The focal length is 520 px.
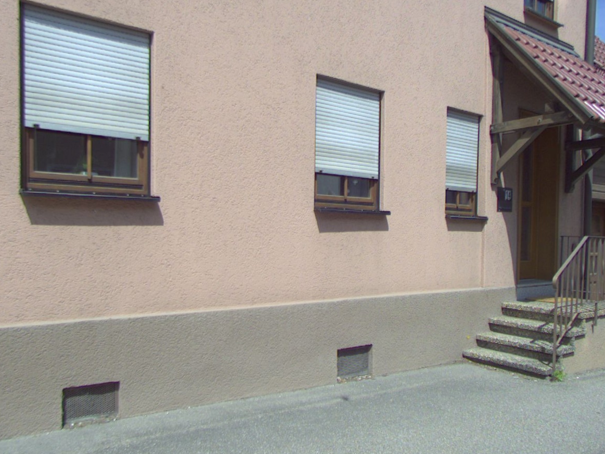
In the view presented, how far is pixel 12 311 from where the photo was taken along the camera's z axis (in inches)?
130

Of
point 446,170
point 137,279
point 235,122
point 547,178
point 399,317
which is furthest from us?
point 547,178

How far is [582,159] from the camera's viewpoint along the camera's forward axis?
316 inches

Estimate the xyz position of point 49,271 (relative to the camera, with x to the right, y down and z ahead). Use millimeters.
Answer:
(-1746, 293, 3456)

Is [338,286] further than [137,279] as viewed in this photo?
Yes

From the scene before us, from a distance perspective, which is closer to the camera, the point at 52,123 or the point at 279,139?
the point at 52,123

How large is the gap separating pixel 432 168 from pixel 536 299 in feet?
7.78

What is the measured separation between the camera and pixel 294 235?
4.73 m

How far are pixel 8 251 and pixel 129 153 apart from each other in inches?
47.6

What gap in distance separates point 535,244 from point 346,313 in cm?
400

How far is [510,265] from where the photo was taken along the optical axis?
680cm

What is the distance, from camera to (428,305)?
5.79 m

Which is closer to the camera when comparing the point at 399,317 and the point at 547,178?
the point at 399,317

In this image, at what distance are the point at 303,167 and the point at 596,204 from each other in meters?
6.84

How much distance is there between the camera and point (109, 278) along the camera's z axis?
371 centimetres

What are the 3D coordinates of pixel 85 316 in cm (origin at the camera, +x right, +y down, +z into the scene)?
(-155, 61, 357)

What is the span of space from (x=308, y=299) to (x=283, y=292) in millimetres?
289

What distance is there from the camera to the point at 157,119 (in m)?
3.94

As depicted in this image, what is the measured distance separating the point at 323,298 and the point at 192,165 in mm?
1754

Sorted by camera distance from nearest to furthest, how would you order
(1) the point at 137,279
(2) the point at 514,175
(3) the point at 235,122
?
(1) the point at 137,279 → (3) the point at 235,122 → (2) the point at 514,175

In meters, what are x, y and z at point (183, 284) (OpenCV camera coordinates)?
(-0.95, 0.44, 4.05)

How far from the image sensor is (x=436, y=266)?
234 inches

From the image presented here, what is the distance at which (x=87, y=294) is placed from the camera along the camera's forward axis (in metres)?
3.61
